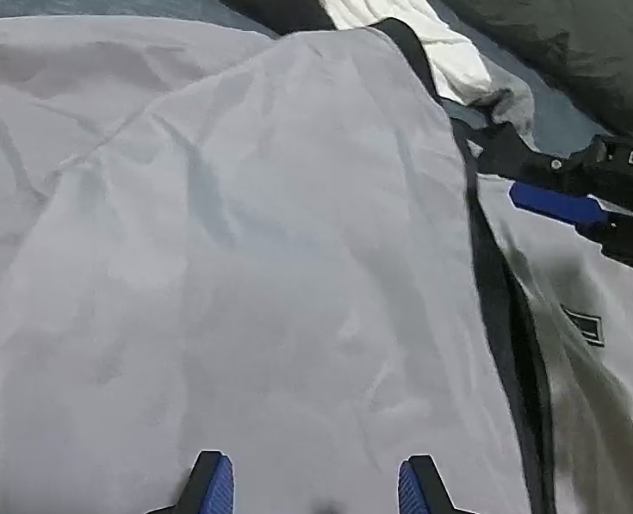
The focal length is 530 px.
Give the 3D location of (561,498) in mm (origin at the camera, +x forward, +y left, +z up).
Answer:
(228, -126, -119)

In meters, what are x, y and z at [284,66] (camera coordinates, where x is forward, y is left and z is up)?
(0.260, 0.016, 0.098)

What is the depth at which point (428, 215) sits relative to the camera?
0.902 ft

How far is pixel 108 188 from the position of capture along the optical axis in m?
0.160

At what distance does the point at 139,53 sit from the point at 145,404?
0.554 feet

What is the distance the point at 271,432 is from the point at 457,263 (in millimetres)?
157

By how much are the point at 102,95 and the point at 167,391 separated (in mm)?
127

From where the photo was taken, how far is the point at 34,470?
0.100 metres

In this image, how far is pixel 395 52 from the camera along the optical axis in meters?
0.328

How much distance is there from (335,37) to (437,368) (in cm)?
20.4

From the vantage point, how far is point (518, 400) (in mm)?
251

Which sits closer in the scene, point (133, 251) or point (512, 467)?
point (133, 251)

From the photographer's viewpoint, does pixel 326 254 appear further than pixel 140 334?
Yes

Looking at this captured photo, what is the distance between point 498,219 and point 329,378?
0.237 m

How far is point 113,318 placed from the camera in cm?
13.5

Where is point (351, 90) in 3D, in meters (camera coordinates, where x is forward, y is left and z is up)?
(0.276, -0.019, 0.090)

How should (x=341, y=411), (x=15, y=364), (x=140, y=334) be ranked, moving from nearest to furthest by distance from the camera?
(x=15, y=364) < (x=140, y=334) < (x=341, y=411)

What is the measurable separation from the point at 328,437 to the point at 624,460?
0.232 metres

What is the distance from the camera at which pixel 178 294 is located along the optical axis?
152 millimetres

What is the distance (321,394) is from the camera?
16.8cm

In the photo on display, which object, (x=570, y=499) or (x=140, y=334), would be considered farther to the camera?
(x=570, y=499)

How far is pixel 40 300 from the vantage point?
0.125m

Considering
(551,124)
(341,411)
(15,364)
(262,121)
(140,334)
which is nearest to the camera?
(15,364)
